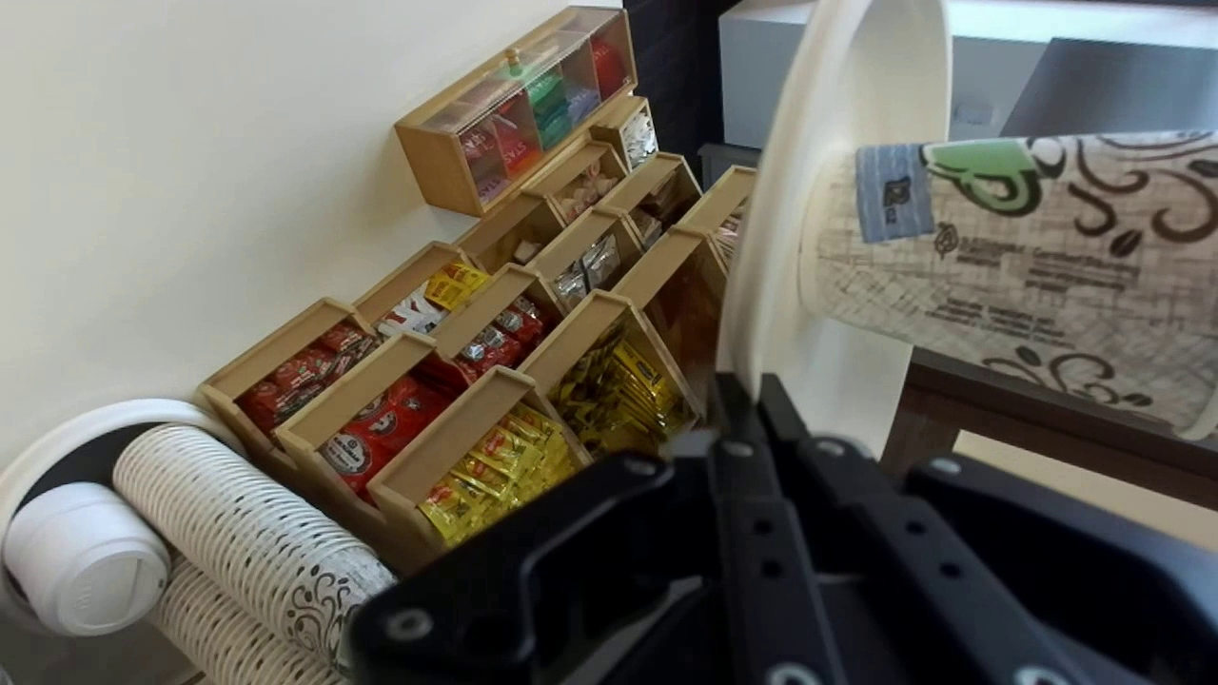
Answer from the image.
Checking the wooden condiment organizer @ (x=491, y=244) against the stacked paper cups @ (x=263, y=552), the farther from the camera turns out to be the wooden condiment organizer.
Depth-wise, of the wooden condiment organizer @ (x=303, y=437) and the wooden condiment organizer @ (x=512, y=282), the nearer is the wooden condiment organizer @ (x=303, y=437).
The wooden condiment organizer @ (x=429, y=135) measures 6 in across.
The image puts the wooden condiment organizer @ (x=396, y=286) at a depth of 33 in.
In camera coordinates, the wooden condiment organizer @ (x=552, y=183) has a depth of 40 in.
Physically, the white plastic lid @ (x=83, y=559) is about 5 in in length.
